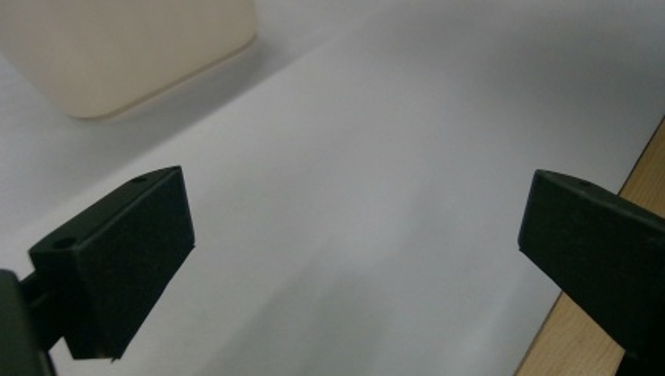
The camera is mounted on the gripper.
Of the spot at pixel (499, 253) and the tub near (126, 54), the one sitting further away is the tub near (126, 54).
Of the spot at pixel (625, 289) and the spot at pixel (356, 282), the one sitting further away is the spot at pixel (356, 282).
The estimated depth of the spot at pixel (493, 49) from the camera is 23.4 cm.
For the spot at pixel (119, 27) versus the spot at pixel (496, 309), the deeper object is the spot at pixel (119, 27).
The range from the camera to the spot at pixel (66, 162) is 17.8 cm.
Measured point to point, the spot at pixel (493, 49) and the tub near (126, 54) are 22.7 cm apart.
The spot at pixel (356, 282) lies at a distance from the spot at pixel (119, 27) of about 16.5 cm.
